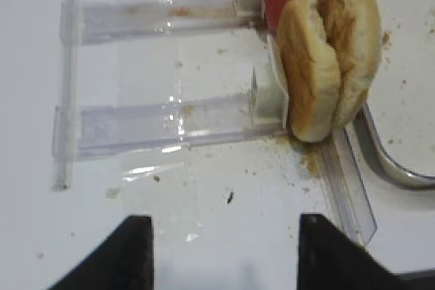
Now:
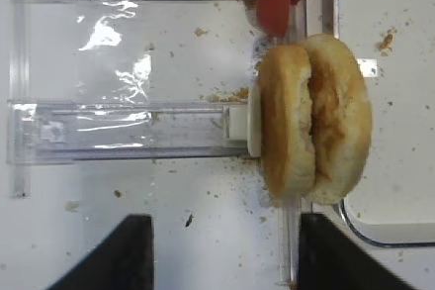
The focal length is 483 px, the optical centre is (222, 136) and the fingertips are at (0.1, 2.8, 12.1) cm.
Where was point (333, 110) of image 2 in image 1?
[341, 13]
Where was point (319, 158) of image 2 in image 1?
[340, 57]
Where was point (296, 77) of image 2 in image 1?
[304, 3]
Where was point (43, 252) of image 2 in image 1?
[80, 239]
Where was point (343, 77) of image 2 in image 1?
out of view
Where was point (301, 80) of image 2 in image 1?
[309, 3]
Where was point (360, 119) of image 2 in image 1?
[364, 0]
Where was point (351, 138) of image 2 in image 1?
[360, 14]
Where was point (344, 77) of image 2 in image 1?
out of view
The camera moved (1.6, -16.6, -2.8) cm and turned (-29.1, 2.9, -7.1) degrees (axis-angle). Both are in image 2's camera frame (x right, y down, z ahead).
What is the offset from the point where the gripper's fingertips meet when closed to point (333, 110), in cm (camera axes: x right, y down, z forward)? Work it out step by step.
Same point in image 1: (341, 13)
Lens distortion: small
Corrected for the turn = (341, 13) rotated by (29.1, -2.9, 7.1) degrees = (385, -292)
Disparity in y = -292 − 110 = -402 px
Pixels from centre = -292 − 136 = -428 px
Depth = (focal length × move down − pixels from centre × move ahead) ÷ disparity = (483 × (-16.6) − (-428) × (-2.8)) ÷ (-402) = (-8017.8 − 1198.4) ÷ (-402) = -9216.2 ÷ (-402) = 22.9 cm
Right of the camera = (x − centre x) × depth ÷ focal length = (333 − 222) × 22.9 ÷ 483 = 5.3 cm
Down from the camera = (y − centre y) × depth ÷ focal length = (110 − 136) × 22.9 ÷ 483 = -1.2 cm
Offset = (right, down, depth) − fingertips = (5.3, -1.2, 22.9) − (0.1, 2.8, 12.1) = (5.2, -4.0, 10.8) cm
Would the fingertips close on that exact spot? no
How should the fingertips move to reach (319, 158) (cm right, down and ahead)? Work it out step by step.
Same point in image 1: (340, 57)
Lens distortion: small
Corrected for the turn = (340, 57) rotated by (29.1, -2.9, 7.1) degrees = (368, -223)
Disparity in y = -223 − 158 = -381 px
Pixels from centre = -223 − 136 = -359 px
Depth = (focal length × move down − pixels from centre × move ahead) ÷ disparity = (483 × (-16.6) − (-359) × (-2.8)) ÷ (-381) = (-8017.8 − 1005.2) ÷ (-381) = -9023 ÷ (-381) = 23.7 cm
Right of the camera = (x − centre x) × depth ÷ focal length = (319 − 222) × 23.7 ÷ 483 = 4.8 cm
Down from the camera = (y − centre y) × depth ÷ focal length = (158 − 136) × 23.7 ÷ 483 = 1.1 cm
Offset = (right, down, depth) − fingertips = (4.8, 1.1, 23.7) − (0.1, 2.8, 12.1) = (4.7, -1.7, 11.6) cm
Would the fingertips close on that exact spot? no
